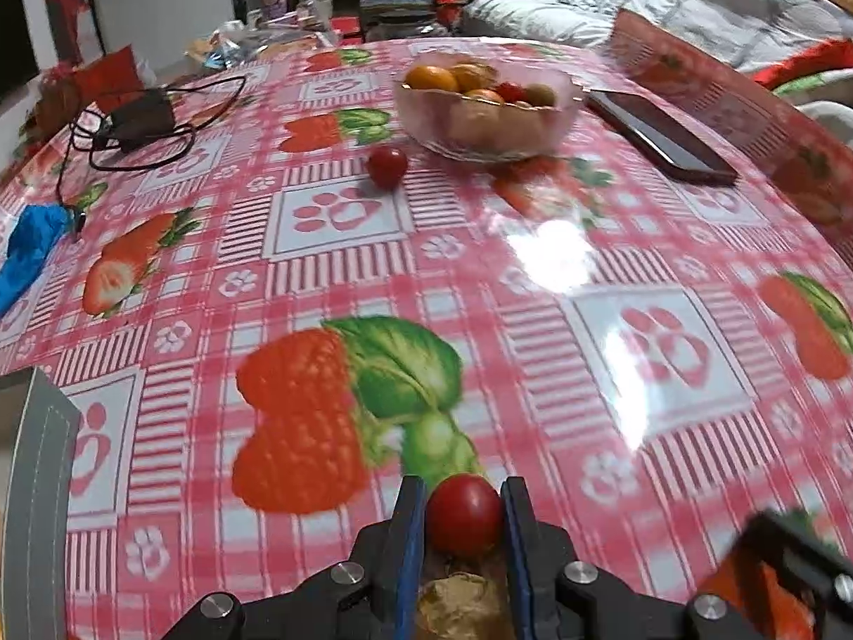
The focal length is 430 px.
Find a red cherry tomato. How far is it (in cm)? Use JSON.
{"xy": [464, 513], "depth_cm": 10.1}
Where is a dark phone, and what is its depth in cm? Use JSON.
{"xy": [662, 132], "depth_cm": 28.1}
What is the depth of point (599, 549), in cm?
11.9
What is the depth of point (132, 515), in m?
0.114
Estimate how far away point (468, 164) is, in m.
0.239
